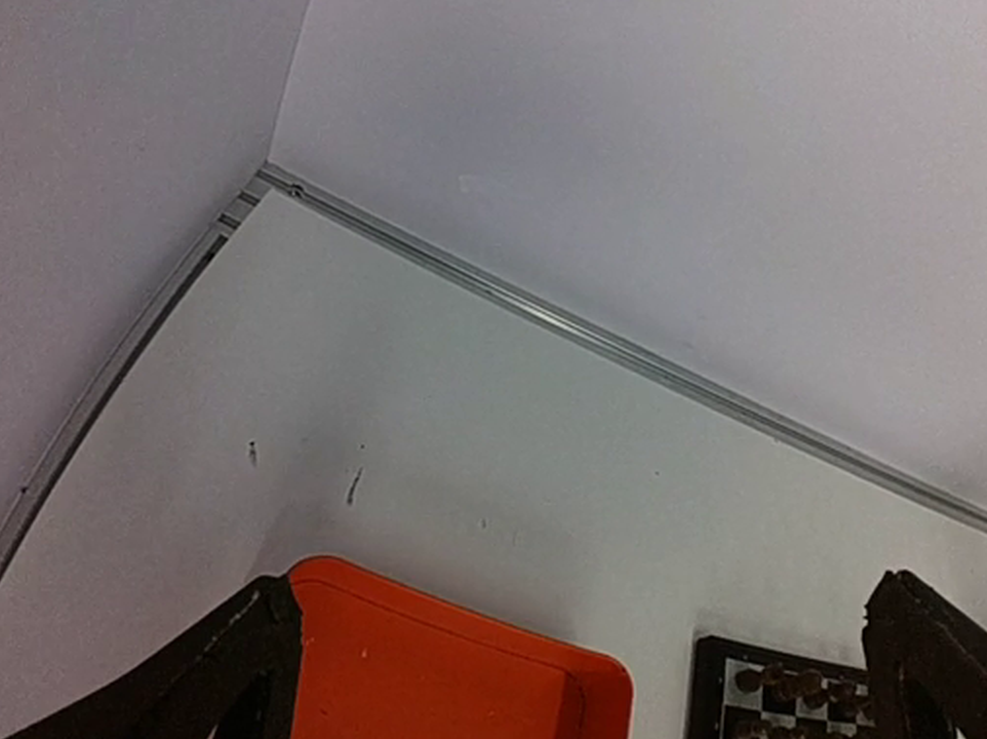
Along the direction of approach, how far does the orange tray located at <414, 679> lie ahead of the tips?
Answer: It's 121 millimeters.
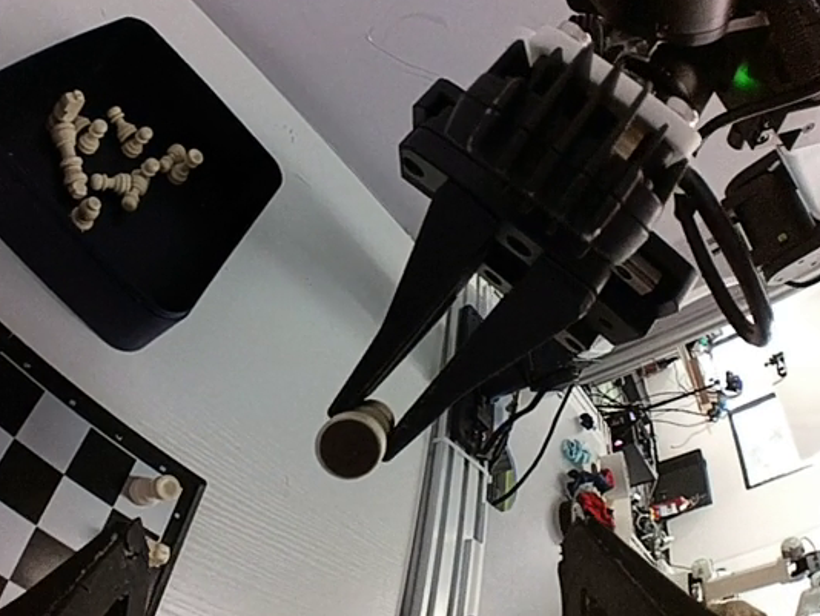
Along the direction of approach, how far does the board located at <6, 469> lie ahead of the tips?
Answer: It's 83 millimeters.
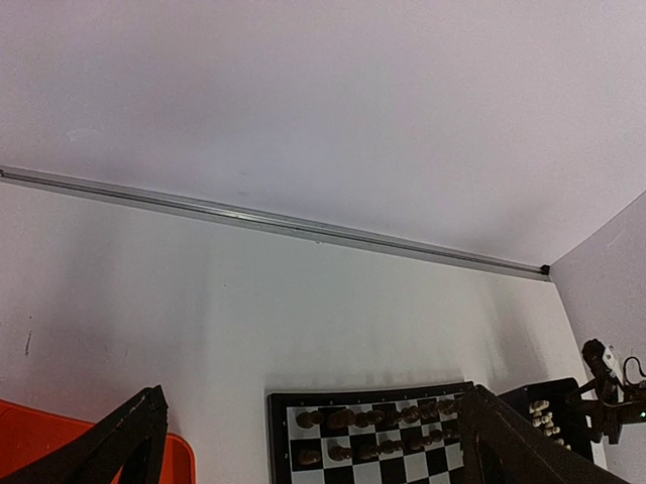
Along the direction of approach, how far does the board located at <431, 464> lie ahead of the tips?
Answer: It's 110 millimeters.
